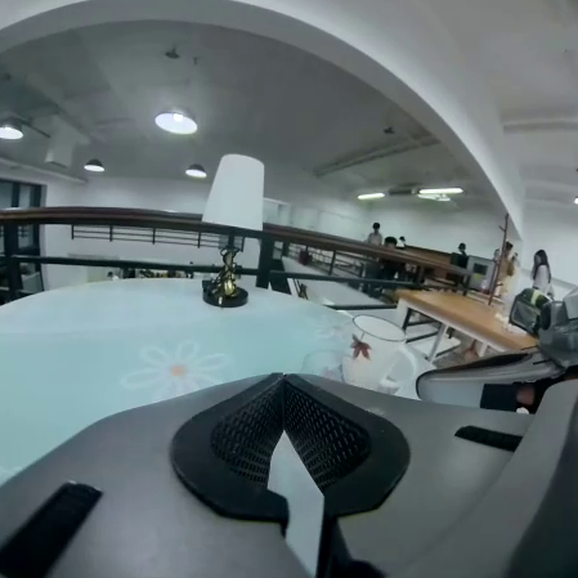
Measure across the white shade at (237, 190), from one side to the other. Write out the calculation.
Physical span ≈ 12.3 cm
Edges: (212, 186), (263, 195)
Span in pixels = √((263 - 212)² + (195 - 186)²) = 52 px
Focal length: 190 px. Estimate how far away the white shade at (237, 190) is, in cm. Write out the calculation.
Distance from the camera = focal length · physical span / span in pixels = 190 · 12.3 / 52 = 44.9 cm
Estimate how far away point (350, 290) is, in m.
3.797
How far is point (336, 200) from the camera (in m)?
5.892
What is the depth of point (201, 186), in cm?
469.3
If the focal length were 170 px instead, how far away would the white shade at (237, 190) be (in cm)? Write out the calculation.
Distance from the camera = focal length · physical span / span in pixels = 170 · 12.3 / 52 = 40.2 cm
